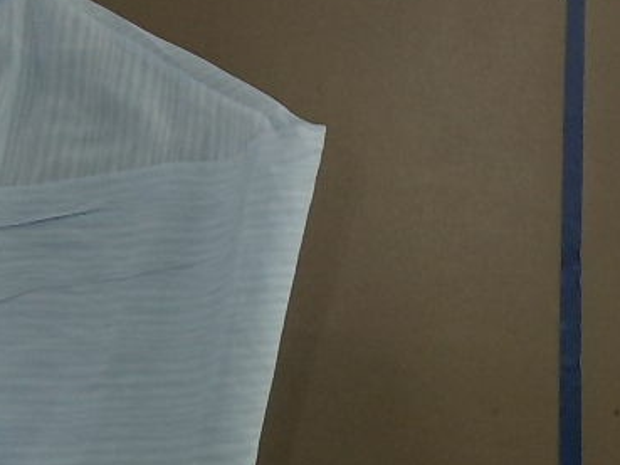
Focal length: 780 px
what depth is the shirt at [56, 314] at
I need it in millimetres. 342mm
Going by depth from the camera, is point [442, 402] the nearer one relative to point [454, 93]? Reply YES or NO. YES
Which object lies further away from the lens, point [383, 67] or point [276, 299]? Point [383, 67]
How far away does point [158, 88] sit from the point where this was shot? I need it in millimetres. 386mm
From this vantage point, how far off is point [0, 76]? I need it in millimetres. 386mm
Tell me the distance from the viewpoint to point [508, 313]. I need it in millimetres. 348mm
